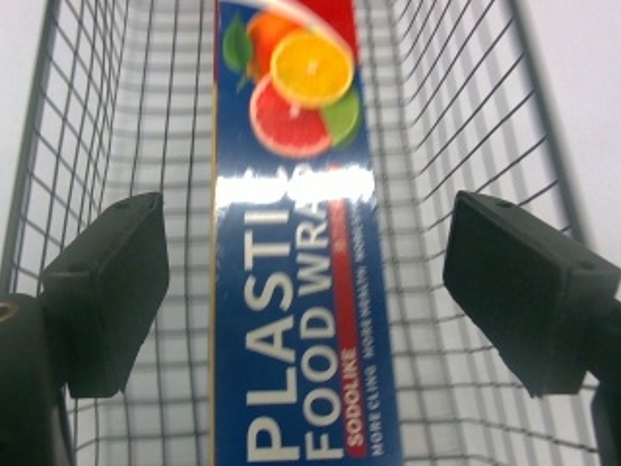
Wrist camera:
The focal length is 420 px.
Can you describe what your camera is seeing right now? I see a long blue box of plastic food wrap in a wire mesh basket on a pale surface, with dark gripper fingers on either side.
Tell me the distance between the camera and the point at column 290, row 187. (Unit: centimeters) 13.1
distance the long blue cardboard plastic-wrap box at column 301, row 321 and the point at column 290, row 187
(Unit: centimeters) 4.1
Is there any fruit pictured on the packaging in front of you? Yes, citrus fruit is pictured on it.
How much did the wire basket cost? I can't tell from the photo.
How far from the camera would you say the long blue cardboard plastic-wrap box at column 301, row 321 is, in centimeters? 11.8
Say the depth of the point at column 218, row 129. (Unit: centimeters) 13.5
